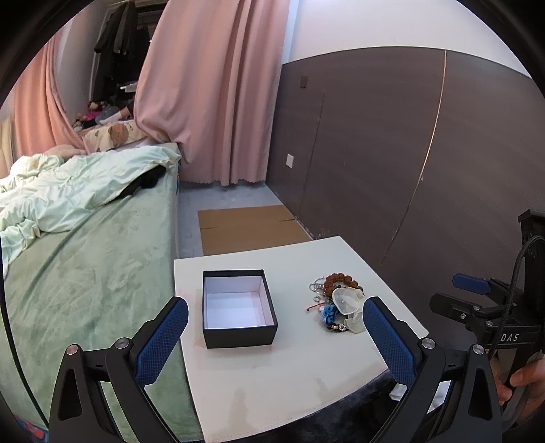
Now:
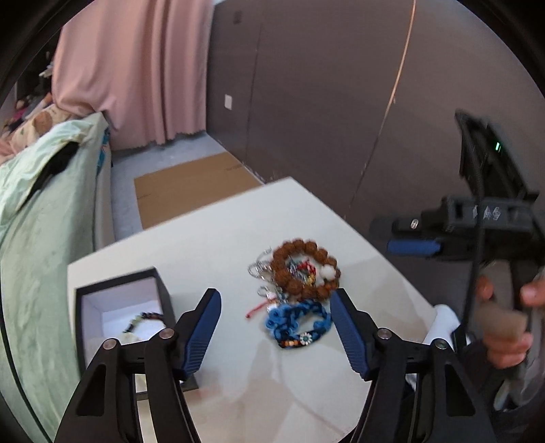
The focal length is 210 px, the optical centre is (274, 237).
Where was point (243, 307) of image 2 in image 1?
[305, 305]
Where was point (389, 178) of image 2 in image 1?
[413, 242]
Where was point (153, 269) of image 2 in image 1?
[262, 271]
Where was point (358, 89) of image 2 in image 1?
[396, 167]
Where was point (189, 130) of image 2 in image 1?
[251, 178]
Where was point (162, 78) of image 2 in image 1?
[234, 126]
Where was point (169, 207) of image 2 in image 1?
[229, 242]
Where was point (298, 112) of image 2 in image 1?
[349, 181]
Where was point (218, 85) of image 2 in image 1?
[281, 142]
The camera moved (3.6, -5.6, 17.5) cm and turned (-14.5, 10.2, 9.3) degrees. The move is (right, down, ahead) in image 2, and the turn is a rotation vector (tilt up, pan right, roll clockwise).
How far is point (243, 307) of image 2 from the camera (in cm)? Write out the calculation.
Same point in image 1: (305, 305)
Lens distortion: small
Corrected for the turn = (305, 305) rotated by (14.5, -10.2, -9.3) degrees = (273, 247)
Disparity in y = 247 - 307 = -60 px
Pixels from centre = 247 - 237 = 10 px
Depth = (focal length * move down - pixels from centre * move ahead) / disparity = (210 * (-5.6) - 10 * 17.5) / (-60) = (-1176 - 175) / (-60) = -1351 / (-60) = 22.5 cm
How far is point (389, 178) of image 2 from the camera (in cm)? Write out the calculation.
Same point in image 1: (413, 242)
Lens distortion: too large to triangulate
Depth: about 56.5 cm
